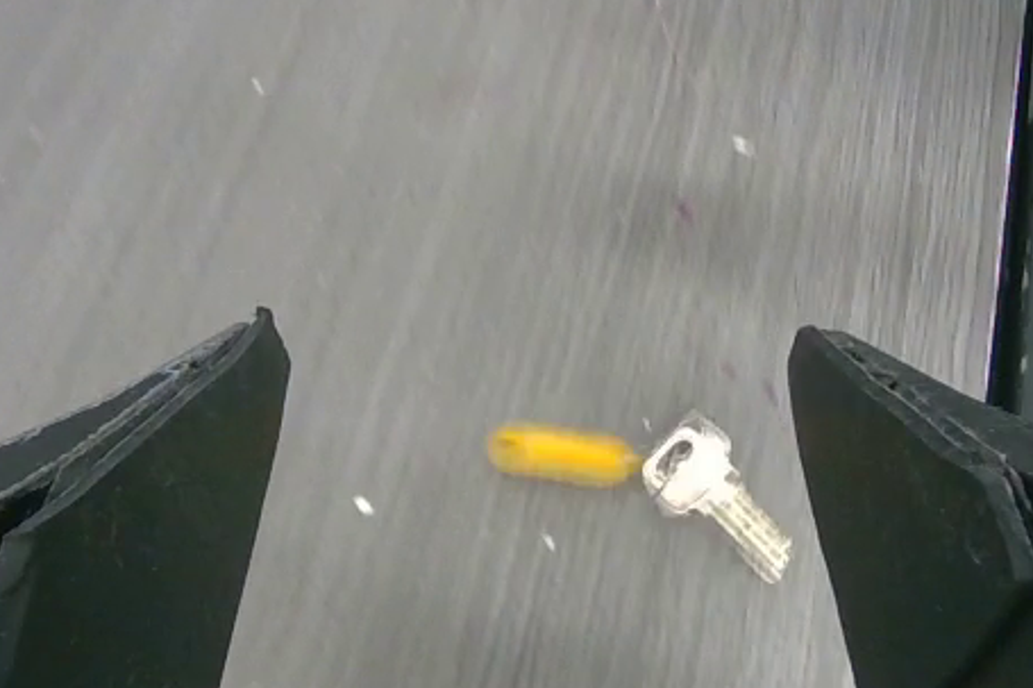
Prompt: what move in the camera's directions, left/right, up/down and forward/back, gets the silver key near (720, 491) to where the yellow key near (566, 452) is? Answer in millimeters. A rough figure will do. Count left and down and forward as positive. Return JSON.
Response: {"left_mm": 49, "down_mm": -12, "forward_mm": 2}

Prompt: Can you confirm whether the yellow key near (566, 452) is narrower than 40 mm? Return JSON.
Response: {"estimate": true}

